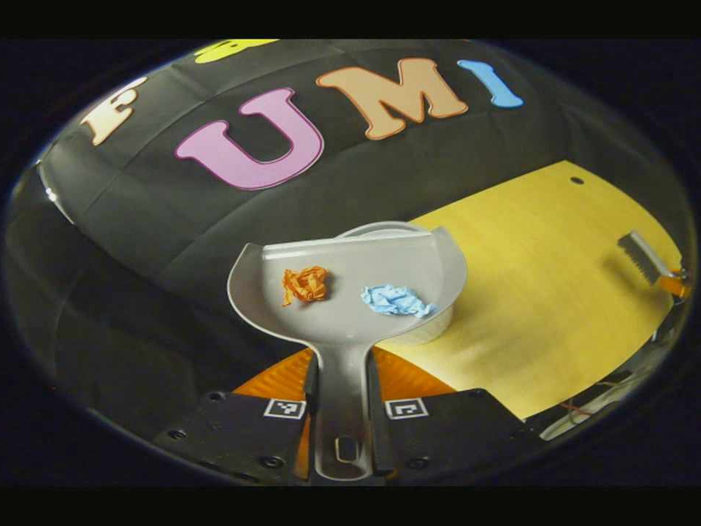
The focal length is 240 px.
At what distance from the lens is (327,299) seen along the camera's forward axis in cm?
17.5

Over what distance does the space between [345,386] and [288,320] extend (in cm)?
8.0

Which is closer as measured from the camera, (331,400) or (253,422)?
(253,422)

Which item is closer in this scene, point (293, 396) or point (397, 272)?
point (293, 396)

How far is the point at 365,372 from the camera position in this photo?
0.10 m

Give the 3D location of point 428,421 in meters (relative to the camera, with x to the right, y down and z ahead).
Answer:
(0.026, 0.058, 0.056)

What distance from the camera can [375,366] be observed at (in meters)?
0.10

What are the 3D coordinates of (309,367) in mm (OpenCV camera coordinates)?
(-20, 59, 105)

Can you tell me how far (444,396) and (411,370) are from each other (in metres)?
0.03

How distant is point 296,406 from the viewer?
6.5 cm

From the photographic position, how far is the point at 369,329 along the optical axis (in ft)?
0.51

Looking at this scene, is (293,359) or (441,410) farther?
(293,359)

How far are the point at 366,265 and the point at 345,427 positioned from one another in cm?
13.8

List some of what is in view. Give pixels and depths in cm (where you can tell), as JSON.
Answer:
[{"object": "grey dustpan", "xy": [346, 281], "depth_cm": 18.4}, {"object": "blue scrap", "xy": [396, 299]}, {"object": "orange scrap", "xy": [304, 283], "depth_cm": 17.9}]

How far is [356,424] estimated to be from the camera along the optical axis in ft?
0.28

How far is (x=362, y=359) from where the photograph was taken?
10.9 centimetres

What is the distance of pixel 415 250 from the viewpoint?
19.5 centimetres

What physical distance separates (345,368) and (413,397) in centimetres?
4.2
